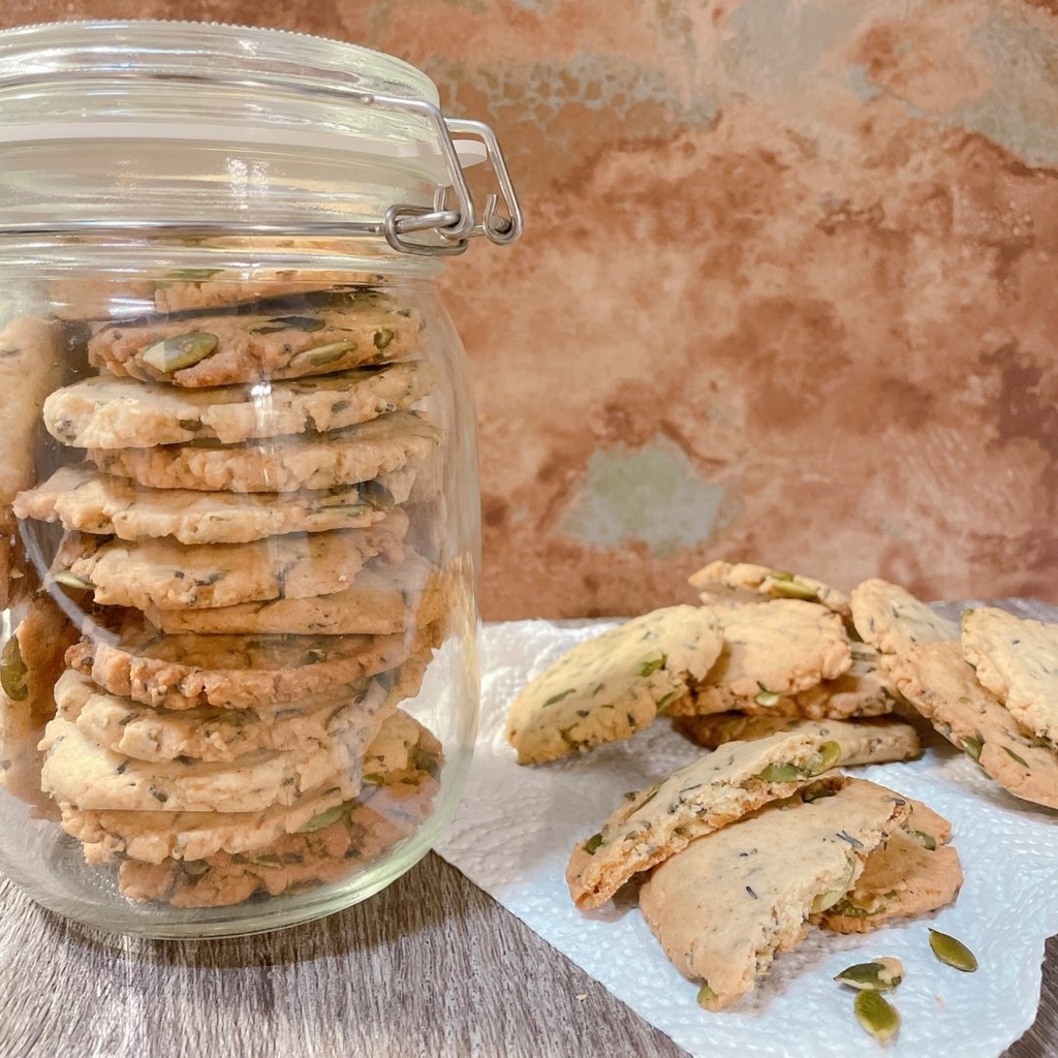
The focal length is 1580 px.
Planning a pinch grasp: is the stack of cookie @ (241, 582) narrower than the 3.9 cm finger gap? Yes or no?
no
The stack of cookie @ (241, 582): how long? Use cm. No need to be exact.
around 11 cm
Quick one: the pumpkin seed @ (180, 350) or the cookie @ (205, 510), which is bigger?
the cookie
Distance, the pumpkin seed @ (180, 350) to the stack of cookie @ (241, 582)? Use cm. No need to be exact.
around 4 cm
